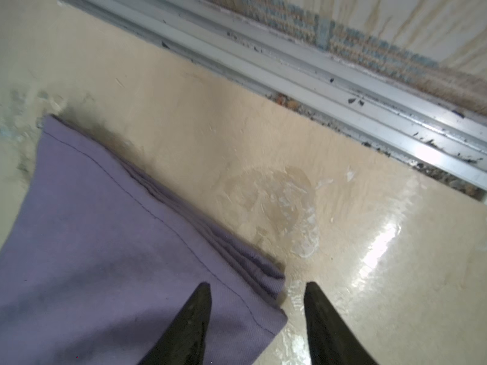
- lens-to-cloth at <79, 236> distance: 171 mm
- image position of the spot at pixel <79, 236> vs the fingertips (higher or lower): Higher
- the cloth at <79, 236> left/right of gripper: Left
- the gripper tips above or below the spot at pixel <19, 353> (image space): Above
